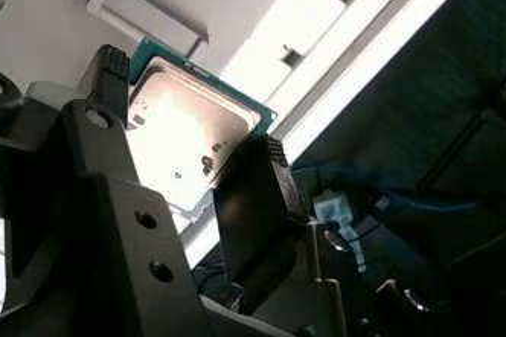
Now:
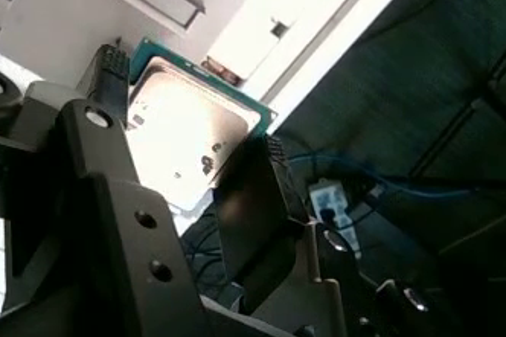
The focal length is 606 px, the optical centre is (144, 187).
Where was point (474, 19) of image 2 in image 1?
[485, 26]
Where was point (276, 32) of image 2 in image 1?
[289, 61]
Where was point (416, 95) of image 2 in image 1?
[424, 105]
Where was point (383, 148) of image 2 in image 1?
[389, 159]
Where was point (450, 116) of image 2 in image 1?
[459, 127]
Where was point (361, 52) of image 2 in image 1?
hidden
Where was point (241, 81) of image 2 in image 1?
hidden
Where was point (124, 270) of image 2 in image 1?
on the gripper
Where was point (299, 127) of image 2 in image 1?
hidden
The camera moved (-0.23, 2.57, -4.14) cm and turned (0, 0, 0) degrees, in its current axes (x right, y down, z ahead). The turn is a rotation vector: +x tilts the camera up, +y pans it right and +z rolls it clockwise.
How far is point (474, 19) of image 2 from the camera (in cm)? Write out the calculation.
Same point in image 1: (485, 26)
Lens distortion: small
Corrected for the turn = (485, 26) rotated by (0, 0, 0) degrees = (485, 26)
Shift in x = 485 - 474 = 11 px
Pixels from centre = 485 - 144 = 341 px
Depth = (focal length * move right - pixels from centre * move ahead) / shift = (606 * (-0.23) - 341 * (-4.14)) / 11 = (-139.38 - (-1411.74)) / 11 = 1272.36 / 11 = 115.7 cm
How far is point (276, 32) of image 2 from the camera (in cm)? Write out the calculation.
Same point in image 1: (289, 61)
Lens distortion: small
Corrected for the turn = (289, 61) rotated by (0, 0, 0) degrees = (289, 61)
Shift in y = 61 - 32 = 29 px
Pixels from centre = 61 - 187 = -126 px
Depth = (focal length * move down - pixels from centre * move ahead) / shift = (606 * 2.57 - (-126) * (-4.14)) / 29 = (1557.42 - 521.64) / 29 = 1035.78 / 29 = 35.7 cm
